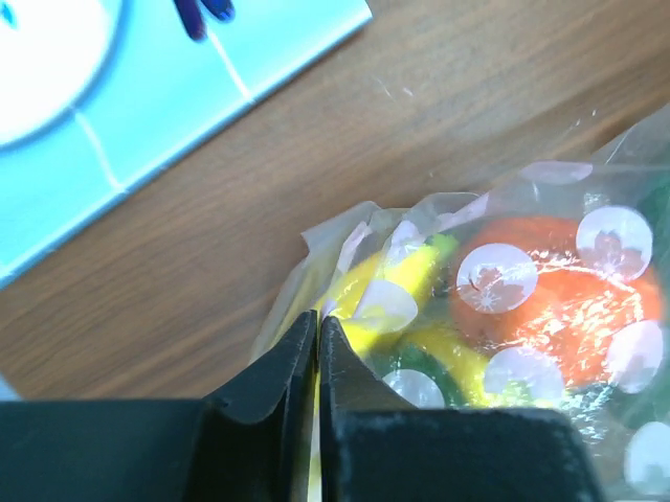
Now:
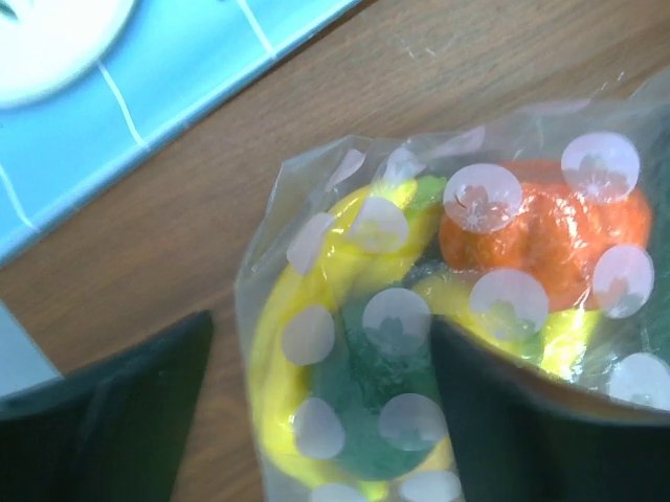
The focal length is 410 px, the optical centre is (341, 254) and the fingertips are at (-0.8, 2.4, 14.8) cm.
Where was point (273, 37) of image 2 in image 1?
[249, 81]
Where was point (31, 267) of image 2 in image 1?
[7, 311]
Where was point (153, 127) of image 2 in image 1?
[130, 171]
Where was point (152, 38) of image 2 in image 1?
[129, 82]
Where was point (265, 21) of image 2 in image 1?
[241, 67]
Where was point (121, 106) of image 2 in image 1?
[97, 150]
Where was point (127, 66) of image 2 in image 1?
[103, 110]
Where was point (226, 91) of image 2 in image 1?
[204, 135]
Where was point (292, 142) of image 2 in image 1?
[272, 182]
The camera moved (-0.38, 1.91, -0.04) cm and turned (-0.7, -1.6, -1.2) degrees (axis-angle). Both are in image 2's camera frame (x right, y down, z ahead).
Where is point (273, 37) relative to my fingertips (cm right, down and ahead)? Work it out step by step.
Same point in image 1: (249, 81)
Lens distortion: small
Corrected for the turn = (249, 81) rotated by (0.7, 1.6, 1.2) degrees = (264, 74)
Parallax in y = 74 - 37 = 37 px
Pixels from centre = 74 - 254 = -180 px
Depth = (focal length * move down - pixels from centre * move ahead) / parallax = (410 * 1.91 - (-180) * (-0.04)) / 37 = (783.1 - 7.2) / 37 = 775.9 / 37 = 21.0 cm
Right of the camera ≈ -3.5 cm
Down from the camera ≈ -11.3 cm
From the fingertips = (right, down, depth) - fingertips = (-3.5, -11.3, 21.0) - (-0.8, 2.4, 14.8) = (-2.7, -13.7, 6.2) cm
Would closing now pinch that exact spot? no
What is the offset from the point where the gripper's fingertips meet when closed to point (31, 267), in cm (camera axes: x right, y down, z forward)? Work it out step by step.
Same point in image 1: (7, 311)
Lens distortion: small
Corrected for the turn = (7, 311) rotated by (0.7, 1.6, 1.2) degrees = (25, 298)
Parallax in y = 298 - 267 = 31 px
Pixels from centre = 298 - 254 = 44 px
Depth = (focal length * move down - pixels from centre * move ahead) / parallax = (410 * 1.91 - 44 * (-0.04)) / 31 = (783.1 - (-1.76)) / 31 = 784.86 / 31 = 25.3 cm
Right of the camera ≈ -19.4 cm
Down from the camera ≈ 0.8 cm
From the fingertips = (right, down, depth) - fingertips = (-19.4, 0.8, 25.3) - (-0.8, 2.4, 14.8) = (-18.6, -1.6, 10.5) cm
Would closing now pinch that exact spot? no
